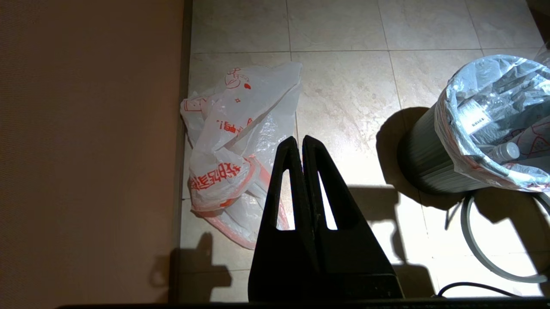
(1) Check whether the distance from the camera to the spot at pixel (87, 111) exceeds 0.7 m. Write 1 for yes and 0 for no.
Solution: 0
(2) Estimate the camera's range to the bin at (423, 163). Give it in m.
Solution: 0.709 m.
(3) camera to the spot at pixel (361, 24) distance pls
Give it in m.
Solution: 1.014 m.
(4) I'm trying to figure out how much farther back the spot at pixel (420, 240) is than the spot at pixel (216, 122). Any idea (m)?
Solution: 0.210 m.
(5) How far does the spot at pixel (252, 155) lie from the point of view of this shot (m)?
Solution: 0.722 m.
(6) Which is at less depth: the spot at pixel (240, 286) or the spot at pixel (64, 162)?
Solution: The spot at pixel (64, 162).
